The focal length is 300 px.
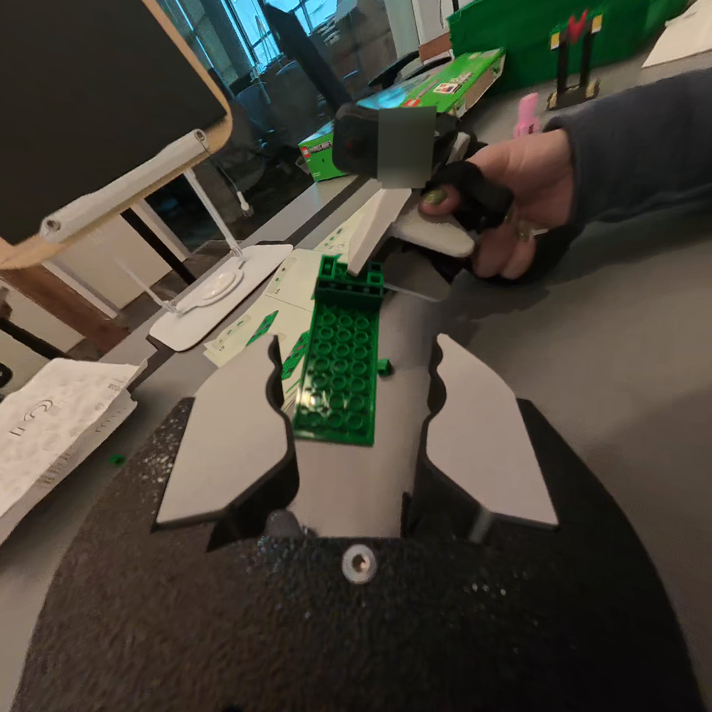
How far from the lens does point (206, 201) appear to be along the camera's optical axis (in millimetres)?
429

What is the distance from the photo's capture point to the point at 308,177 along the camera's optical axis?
133.97 inches

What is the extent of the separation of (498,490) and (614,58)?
664 millimetres

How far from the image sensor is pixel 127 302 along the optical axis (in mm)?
3190

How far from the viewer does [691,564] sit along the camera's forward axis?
0.347 feet

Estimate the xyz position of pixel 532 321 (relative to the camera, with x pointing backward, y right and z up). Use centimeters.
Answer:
(-20.0, 11.8, 2.3)

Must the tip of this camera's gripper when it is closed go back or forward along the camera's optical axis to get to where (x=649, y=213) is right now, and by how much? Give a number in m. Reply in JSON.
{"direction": "forward", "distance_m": 0.077}

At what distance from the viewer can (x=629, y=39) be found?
400mm

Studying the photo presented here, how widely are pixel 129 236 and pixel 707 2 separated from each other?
3934 mm

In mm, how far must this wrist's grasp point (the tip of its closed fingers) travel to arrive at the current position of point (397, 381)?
79

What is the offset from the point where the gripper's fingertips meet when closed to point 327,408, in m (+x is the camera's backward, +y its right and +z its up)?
(0.021, -0.012, -0.030)

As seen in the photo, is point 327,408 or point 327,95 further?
point 327,95

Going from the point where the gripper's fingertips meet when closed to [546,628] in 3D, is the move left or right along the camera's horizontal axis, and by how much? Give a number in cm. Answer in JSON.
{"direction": "right", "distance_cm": 2.7}

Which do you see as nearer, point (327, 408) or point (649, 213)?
point (327, 408)

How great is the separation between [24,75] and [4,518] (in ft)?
1.322

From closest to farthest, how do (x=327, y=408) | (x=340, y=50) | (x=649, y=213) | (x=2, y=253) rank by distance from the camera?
(x=327, y=408)
(x=649, y=213)
(x=2, y=253)
(x=340, y=50)

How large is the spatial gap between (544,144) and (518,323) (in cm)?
11.0

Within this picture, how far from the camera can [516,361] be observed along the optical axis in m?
0.185

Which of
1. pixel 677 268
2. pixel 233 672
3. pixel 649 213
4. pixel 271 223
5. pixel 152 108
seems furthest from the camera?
pixel 271 223

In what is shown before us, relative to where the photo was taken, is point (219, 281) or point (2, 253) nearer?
point (2, 253)

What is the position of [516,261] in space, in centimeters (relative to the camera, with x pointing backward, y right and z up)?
(-20.2, 10.9, 6.4)

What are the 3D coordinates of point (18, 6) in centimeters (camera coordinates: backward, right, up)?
(-28.5, -32.2, 33.4)

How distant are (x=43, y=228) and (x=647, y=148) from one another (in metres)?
0.490

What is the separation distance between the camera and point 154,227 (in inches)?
125.99

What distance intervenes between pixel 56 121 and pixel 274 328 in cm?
30.0

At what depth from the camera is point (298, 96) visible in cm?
306.9

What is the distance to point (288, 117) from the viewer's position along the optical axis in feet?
10.209
